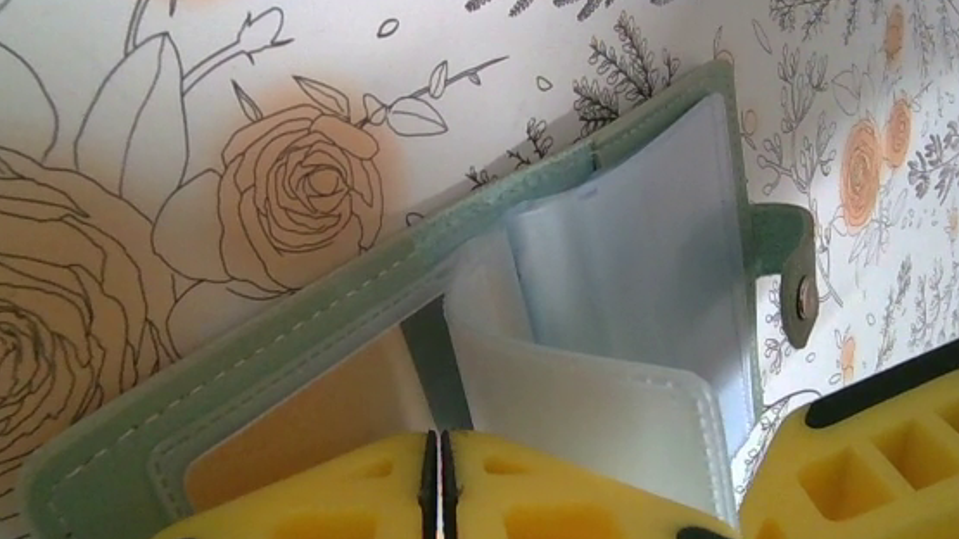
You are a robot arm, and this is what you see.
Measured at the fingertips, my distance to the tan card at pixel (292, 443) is 21 millimetres.
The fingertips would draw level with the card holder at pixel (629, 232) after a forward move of 51 millimetres.
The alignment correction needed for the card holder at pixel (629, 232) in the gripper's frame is 39 millimetres right and 9 millimetres up.
